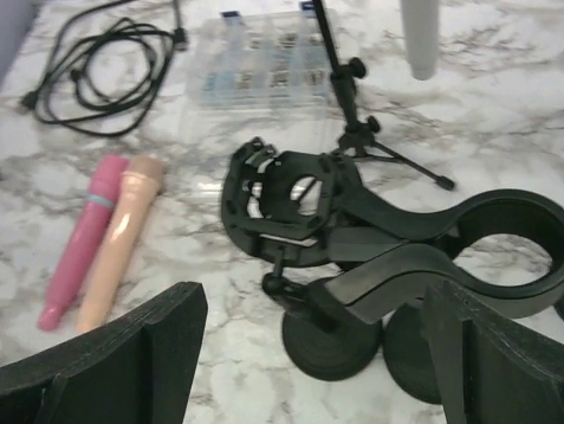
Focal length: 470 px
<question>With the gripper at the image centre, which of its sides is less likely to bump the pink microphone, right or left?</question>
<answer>Right.</answer>
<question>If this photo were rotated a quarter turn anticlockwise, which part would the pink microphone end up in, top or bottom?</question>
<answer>Bottom.</answer>
